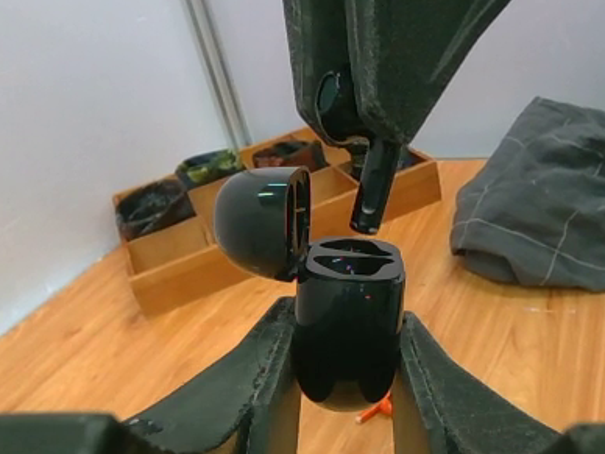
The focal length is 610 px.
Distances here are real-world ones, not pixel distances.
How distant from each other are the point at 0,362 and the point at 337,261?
0.61m

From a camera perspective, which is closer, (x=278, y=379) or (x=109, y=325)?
(x=278, y=379)

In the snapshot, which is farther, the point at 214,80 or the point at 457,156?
the point at 214,80

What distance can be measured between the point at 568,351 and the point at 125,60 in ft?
2.24

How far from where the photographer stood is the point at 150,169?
2.943 feet

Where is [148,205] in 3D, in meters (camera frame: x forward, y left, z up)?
(0.741, 0.181, 0.026)

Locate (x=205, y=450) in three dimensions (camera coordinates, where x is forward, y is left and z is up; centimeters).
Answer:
(6.0, 1.0, -2.2)

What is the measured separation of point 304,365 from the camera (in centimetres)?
11.2

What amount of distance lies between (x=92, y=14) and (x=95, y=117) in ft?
0.43

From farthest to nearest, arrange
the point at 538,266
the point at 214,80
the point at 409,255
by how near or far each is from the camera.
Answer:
the point at 214,80 → the point at 409,255 → the point at 538,266

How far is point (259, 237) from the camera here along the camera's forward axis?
111 millimetres

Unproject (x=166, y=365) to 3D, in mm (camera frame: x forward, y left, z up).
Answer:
(549, 121, -124)

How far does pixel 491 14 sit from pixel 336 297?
64mm

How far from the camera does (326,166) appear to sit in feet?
2.39

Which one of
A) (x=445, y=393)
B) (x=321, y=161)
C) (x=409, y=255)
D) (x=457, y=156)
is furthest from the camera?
(x=457, y=156)

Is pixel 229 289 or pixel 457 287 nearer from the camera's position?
pixel 457 287

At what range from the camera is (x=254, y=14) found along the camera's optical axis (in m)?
0.92

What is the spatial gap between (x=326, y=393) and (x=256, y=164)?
64.5cm

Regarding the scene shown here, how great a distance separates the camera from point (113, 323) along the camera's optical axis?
0.63 m

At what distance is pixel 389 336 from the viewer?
109 mm

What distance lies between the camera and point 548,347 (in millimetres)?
441

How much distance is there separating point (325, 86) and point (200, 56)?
90.3cm

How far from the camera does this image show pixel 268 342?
0.373 feet
